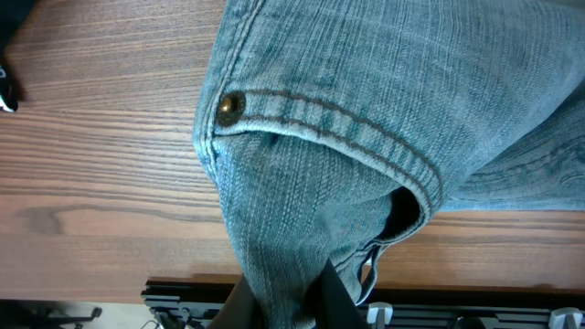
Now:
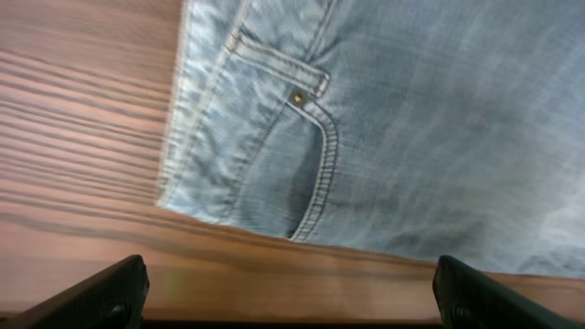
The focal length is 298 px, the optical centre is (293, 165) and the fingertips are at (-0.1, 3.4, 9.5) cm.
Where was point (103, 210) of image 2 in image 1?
[202, 201]
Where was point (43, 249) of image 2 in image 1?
[176, 232]
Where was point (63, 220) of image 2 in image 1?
[181, 211]
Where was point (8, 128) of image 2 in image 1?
[141, 155]
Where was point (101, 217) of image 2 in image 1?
[203, 207]
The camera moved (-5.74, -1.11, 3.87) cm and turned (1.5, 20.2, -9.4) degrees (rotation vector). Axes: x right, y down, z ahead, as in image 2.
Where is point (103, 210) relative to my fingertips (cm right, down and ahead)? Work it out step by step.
Match in image 1: (202, 201)
Lens distortion: small
Corrected for the turn = (202, 201) rotated by (-1.5, -20.2, 9.4) degrees = (60, 189)
Parallax in x = 60 − 103 = -43 px
Pixels from centre = 60 − 293 = -233 px
Depth = (focal length × move right − pixels from centre × move ahead) / parallax = (298 × (-5.74) − (-233) × 3.87) / (-43) = (-1710.52 − (-901.71)) / (-43) = -808.81 / (-43) = 18.8 cm
Right of the camera = (x − centre x) × depth / focal length = (103 − 293) × 18.8 / 298 = -12.0 cm
Down from the camera = (y − centre y) × depth / focal length = (210 − 165) × 18.8 / 298 = 2.8 cm
From the fingertips = (right, down, depth) − fingertips = (-12.0, 2.8, 18.8) − (-0.1, 3.4, 9.5) = (-11.9, -0.6, 9.3) cm
Is that point where the fingertips would close? no
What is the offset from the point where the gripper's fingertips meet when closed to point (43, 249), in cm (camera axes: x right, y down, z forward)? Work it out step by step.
Match in image 1: (176, 232)
Lens distortion: small
Corrected for the turn = (176, 232) rotated by (-1.5, -20.2, 9.4) degrees = (13, 223)
Parallax in x = 13 − 43 = -30 px
Pixels from centre = 13 − 293 = -280 px
Depth = (focal length × move right − pixels from centre × move ahead) / parallax = (298 × (-5.74) − (-280) × 3.87) / (-30) = (-1710.52 − (-1083.6)) / (-30) = -626.92 / (-30) = 20.9 cm
Right of the camera ≈ -17.8 cm
Down from the camera ≈ 6.1 cm
From the fingertips = (right, down, depth) − fingertips = (-17.8, 6.1, 20.9) − (-0.1, 3.4, 9.5) = (-17.7, 2.7, 11.4) cm
Is that point where the fingertips would close? no
